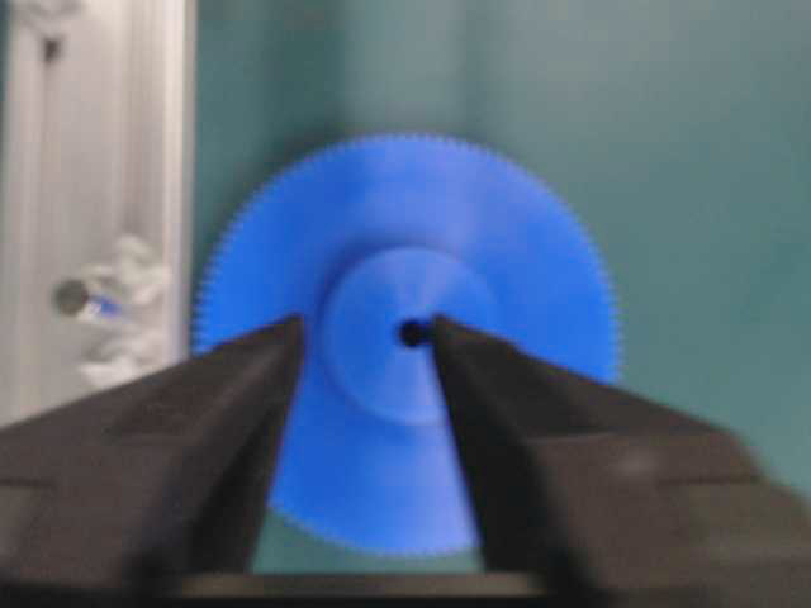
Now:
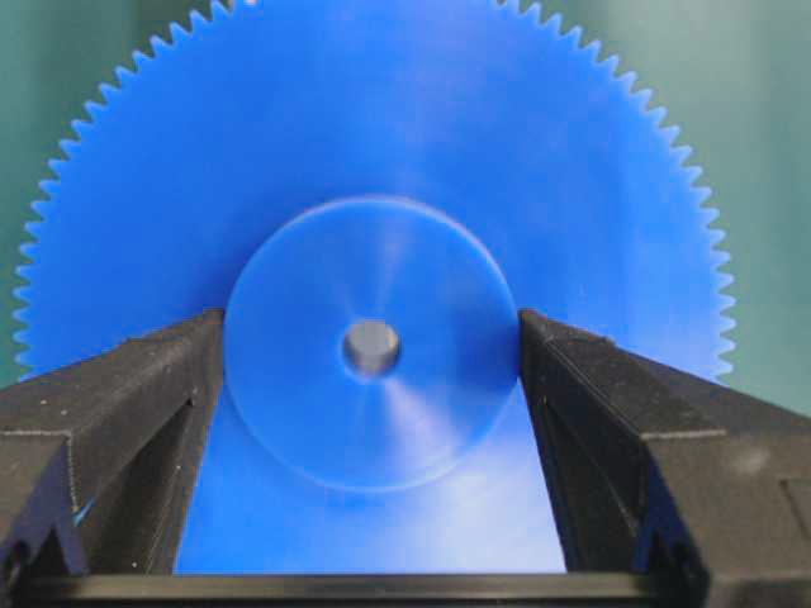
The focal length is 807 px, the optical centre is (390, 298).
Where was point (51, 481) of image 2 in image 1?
on the gripper
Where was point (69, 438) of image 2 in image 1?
on the gripper
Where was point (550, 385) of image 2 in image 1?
on the gripper
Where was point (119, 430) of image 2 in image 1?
on the gripper
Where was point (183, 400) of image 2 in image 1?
on the gripper
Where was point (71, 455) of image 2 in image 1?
on the gripper
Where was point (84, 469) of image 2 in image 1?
on the gripper
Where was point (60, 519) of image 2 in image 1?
on the gripper
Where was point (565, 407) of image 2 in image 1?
on the gripper
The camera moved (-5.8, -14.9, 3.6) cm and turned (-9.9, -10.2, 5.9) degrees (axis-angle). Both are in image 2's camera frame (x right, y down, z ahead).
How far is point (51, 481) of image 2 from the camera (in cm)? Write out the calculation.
In image 1: it moves with the camera, so can't triangulate
Depth ~ 9.3 cm
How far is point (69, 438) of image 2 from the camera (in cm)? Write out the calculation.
In image 1: it moves with the camera, so can't triangulate
Depth ~ 9.7 cm
